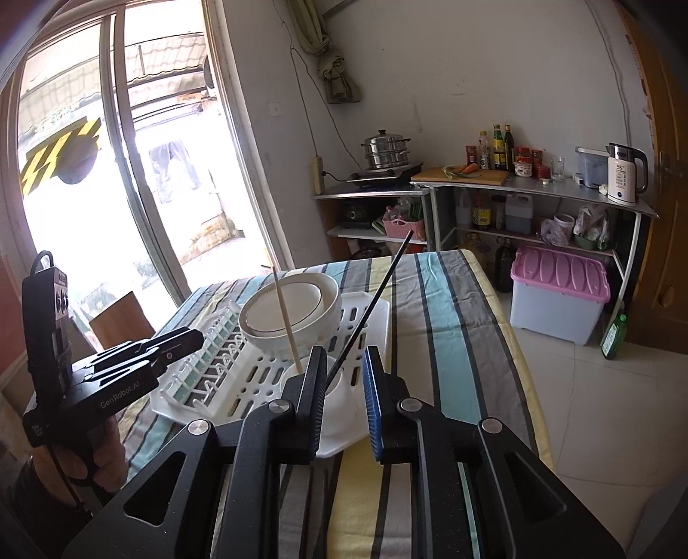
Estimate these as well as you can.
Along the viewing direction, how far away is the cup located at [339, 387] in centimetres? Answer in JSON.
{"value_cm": 23.9}
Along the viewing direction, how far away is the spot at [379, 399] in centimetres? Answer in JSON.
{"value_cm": 8.3}
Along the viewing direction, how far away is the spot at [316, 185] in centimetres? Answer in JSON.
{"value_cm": 152.4}
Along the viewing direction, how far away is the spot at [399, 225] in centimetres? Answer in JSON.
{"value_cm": 131.8}
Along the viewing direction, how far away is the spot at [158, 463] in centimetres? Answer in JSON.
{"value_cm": 4.7}
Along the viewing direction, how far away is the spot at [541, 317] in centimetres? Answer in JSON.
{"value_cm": 99.9}
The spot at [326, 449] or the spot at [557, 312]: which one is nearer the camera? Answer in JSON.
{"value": "spot at [326, 449]"}
